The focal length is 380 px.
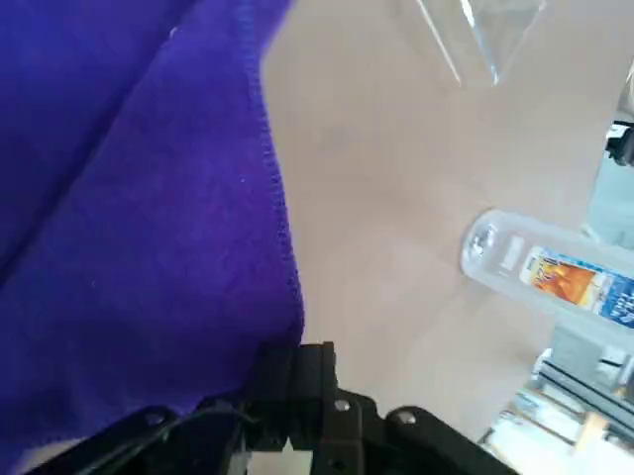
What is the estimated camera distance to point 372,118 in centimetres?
28.4

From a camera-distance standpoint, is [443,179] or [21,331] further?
[443,179]

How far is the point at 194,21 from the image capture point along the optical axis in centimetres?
17.2

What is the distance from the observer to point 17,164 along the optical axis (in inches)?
6.30

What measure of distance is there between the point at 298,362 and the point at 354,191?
0.193 meters

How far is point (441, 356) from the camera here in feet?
1.686

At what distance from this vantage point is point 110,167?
17.2cm

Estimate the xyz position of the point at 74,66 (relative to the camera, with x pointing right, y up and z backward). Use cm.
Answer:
(-10.2, 7.3, -15.8)

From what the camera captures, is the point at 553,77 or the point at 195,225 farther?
the point at 553,77

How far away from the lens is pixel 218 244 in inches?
6.95

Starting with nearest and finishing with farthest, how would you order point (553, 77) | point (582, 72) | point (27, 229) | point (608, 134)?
point (27, 229) < point (553, 77) < point (582, 72) < point (608, 134)

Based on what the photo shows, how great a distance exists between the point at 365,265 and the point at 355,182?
8.1 centimetres

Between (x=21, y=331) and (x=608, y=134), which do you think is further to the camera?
(x=608, y=134)

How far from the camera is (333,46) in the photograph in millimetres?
242

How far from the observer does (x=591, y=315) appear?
339 millimetres

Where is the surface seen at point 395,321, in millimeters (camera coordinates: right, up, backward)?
(81, -85, -408)

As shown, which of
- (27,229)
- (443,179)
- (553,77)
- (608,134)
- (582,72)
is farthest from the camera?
(608,134)

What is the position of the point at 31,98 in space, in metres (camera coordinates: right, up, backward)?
(-0.117, 0.058, -0.153)

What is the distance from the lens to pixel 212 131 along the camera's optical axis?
17.7cm

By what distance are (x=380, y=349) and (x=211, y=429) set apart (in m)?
0.340

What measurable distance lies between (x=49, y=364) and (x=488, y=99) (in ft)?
1.297

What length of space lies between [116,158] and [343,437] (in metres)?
0.153

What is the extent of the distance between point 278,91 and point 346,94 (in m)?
0.054
